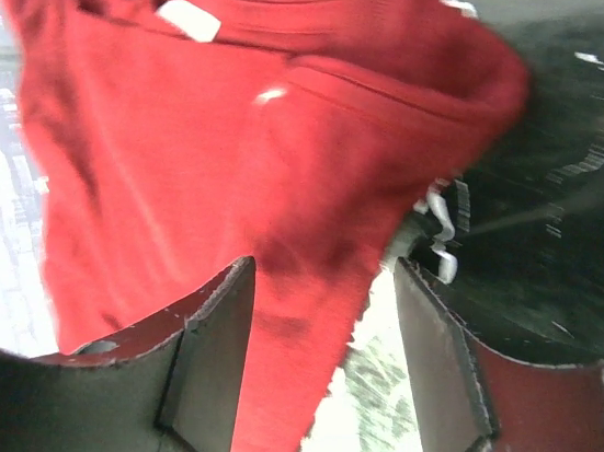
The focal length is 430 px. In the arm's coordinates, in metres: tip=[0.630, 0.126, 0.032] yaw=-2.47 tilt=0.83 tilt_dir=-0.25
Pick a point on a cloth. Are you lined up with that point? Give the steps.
Cloth: at (282, 141)
Going straight down, the gripper lands at: (339, 258)
Gap right in the picture ≈ -0.019 m
Gap up in the picture ≈ 0.043 m
Picture right, in the arm's axes = (cos(yaw), sin(yaw)) = (cos(-2.47), sin(-2.47)) = (-0.783, -0.622)
Picture up, in the arm's axes = (-sin(yaw), cos(yaw)) = (0.622, -0.783)
Move = gap right · picture right + gap up · picture up = -0.019 · (-0.783, -0.622) + 0.043 · (0.622, -0.783) = (0.042, -0.022) m
Goal = tip + move = (0.630, 0.126) + (0.042, -0.022) = (0.672, 0.104) m
Distance to move = √(0.042² + (-0.022)²) = 0.047 m
Lined up (within 0.02 m)? 0.047 ≥ 0.02, so no
